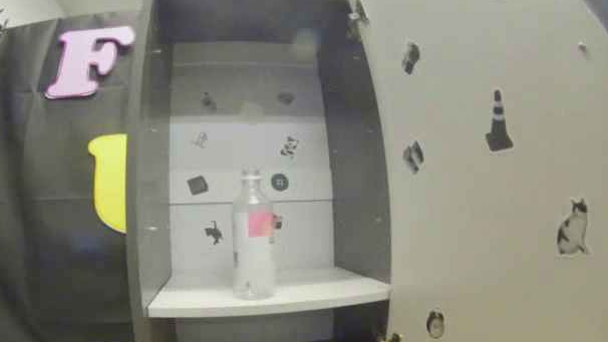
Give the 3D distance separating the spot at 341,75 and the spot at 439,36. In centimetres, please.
approx. 37 centimetres

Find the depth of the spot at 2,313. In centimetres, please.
approx. 53 centimetres

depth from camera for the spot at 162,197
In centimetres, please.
approx. 55 centimetres

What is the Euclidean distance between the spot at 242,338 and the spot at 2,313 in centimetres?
approx. 76 centimetres

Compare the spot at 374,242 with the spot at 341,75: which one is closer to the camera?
the spot at 374,242

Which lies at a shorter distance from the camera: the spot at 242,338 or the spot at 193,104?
the spot at 242,338

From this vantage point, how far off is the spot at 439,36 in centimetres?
approx. 33 centimetres

